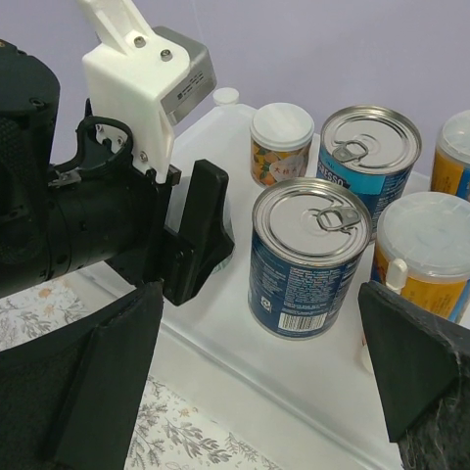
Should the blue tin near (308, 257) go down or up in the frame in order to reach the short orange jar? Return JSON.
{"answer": "up"}
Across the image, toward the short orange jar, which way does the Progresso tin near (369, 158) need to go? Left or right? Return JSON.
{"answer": "left"}
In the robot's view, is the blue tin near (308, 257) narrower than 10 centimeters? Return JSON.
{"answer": true}
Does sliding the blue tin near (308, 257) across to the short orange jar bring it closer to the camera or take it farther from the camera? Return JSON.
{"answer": "farther"}
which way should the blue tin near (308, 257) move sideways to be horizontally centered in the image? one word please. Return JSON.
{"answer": "left"}
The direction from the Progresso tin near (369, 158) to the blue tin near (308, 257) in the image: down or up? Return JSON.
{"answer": "down"}
